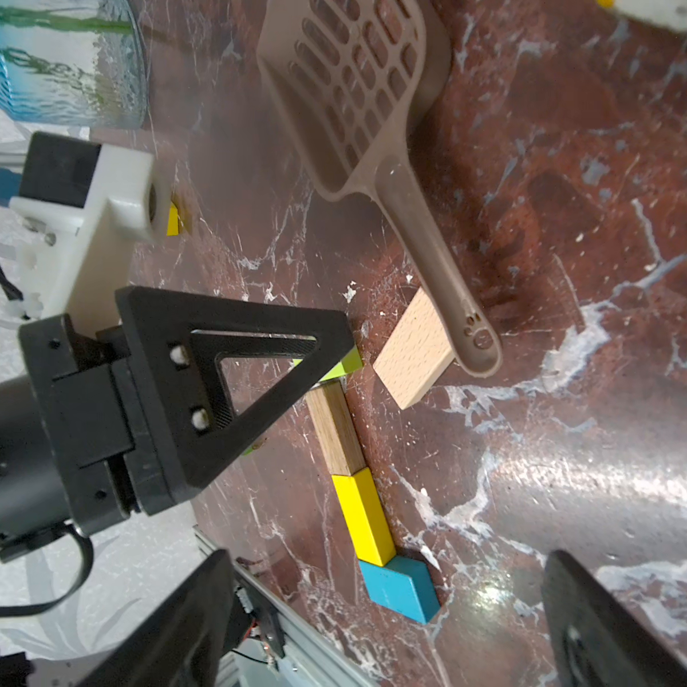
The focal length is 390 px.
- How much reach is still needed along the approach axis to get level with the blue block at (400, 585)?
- 9.6 centimetres.
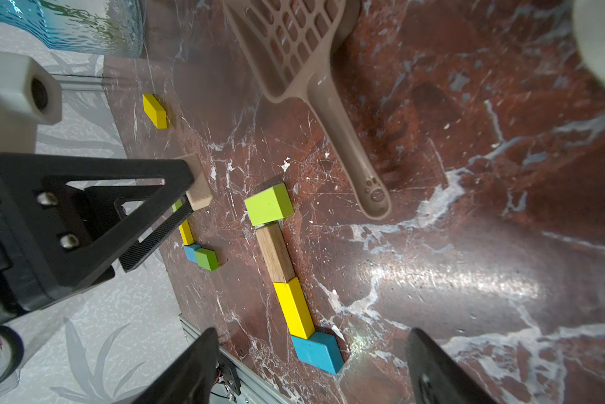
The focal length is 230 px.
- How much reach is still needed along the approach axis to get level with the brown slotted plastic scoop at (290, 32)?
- 15.0 centimetres.
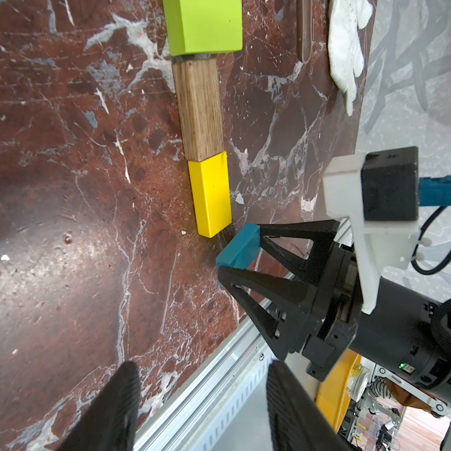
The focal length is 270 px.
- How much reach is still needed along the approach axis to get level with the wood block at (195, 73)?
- 13.2 centimetres.
